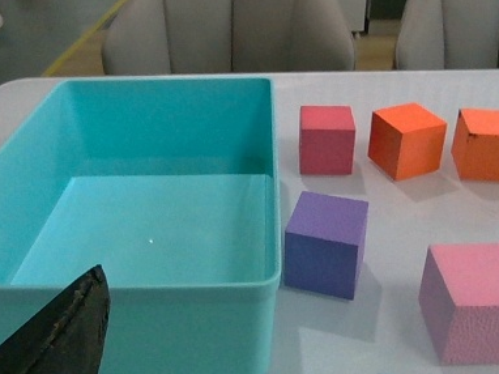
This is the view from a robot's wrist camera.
Prompt: Before approaching the turquoise bin @ (183, 332), how far must I move horizontally and vertically to be lined up? Report lengths in inches. Leave out the unit. Use signs: + is left and down.
Response: [+2.2, +7.5]

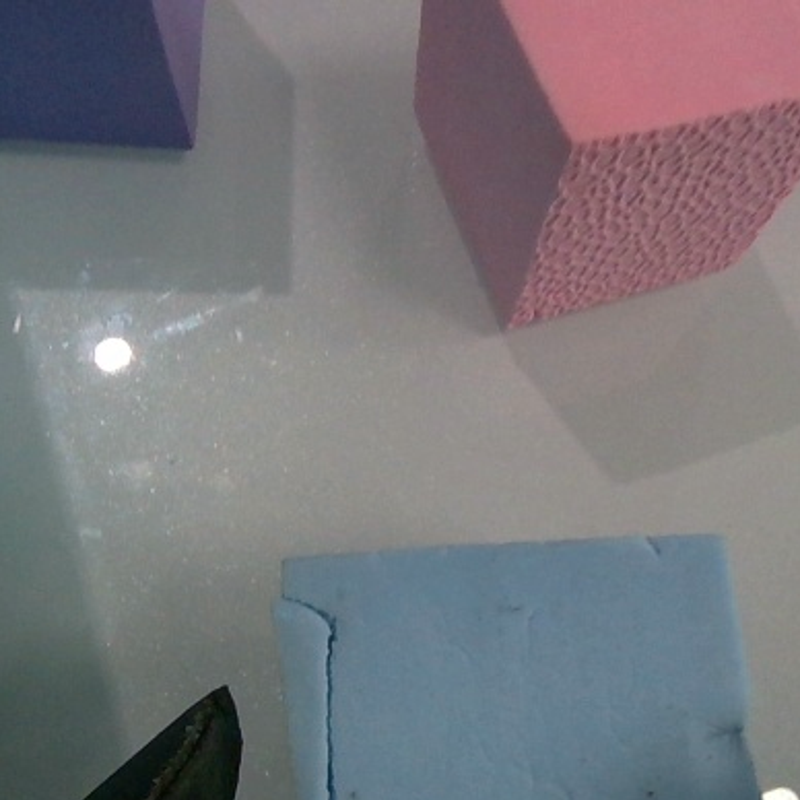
Prompt: Before approaching the blue block @ (530, 765), how far must I move horizontally and vertically to be lined up? Report lengths in inches. Leave out the unit. Use signs: + is left and down.
Response: [+0.1, +0.2]

